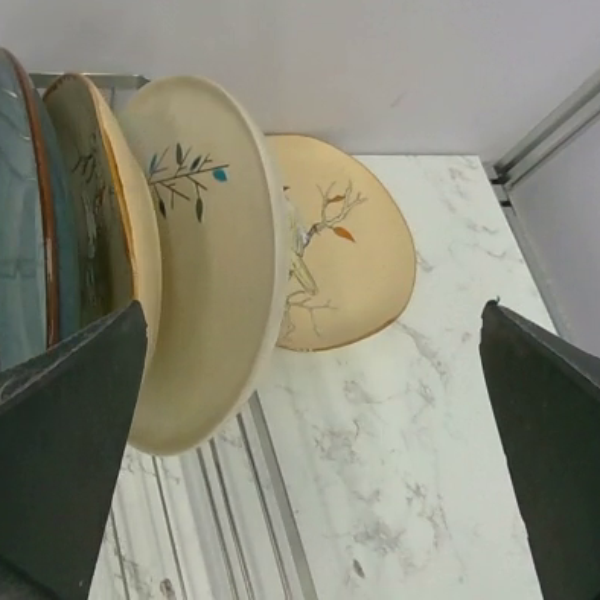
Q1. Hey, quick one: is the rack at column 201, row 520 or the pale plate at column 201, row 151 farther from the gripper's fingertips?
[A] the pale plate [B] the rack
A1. [B] the rack

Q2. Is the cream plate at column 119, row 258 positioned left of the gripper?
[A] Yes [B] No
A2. [A] Yes

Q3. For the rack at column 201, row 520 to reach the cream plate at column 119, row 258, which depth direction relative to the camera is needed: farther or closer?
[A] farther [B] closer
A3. [B] closer

